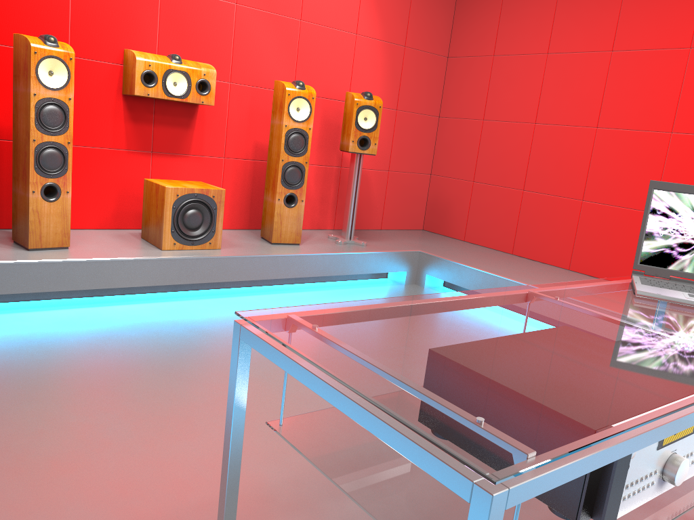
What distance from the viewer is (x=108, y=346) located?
257 cm

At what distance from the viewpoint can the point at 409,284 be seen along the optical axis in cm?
435

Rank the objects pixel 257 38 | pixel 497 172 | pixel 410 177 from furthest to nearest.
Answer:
pixel 410 177, pixel 497 172, pixel 257 38

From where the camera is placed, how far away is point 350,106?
4.12 metres

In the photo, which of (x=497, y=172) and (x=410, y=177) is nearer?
(x=497, y=172)

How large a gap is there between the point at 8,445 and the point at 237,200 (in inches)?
106

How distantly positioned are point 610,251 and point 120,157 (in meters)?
3.23

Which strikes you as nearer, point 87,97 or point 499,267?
point 87,97

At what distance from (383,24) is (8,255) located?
3173 millimetres

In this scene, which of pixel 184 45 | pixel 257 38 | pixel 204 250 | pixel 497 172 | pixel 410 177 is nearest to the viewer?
pixel 204 250

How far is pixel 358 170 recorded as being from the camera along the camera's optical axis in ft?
13.8

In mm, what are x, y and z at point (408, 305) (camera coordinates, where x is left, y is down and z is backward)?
(-119, 88, -1162)

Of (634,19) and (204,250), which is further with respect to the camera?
(634,19)

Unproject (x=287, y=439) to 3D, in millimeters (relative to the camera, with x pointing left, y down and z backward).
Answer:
(101, 306, -1022)

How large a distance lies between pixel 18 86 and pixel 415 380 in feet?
9.53

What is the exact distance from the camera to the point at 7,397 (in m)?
2.03

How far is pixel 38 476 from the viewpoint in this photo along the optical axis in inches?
64.1

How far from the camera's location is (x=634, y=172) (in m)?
3.89

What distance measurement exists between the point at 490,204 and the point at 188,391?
3.26 metres

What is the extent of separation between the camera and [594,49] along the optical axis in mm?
4081

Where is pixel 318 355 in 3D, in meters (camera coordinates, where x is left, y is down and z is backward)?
(0.04, 0.13, -0.84)

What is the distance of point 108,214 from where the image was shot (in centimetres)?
374

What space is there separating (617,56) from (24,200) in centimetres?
367
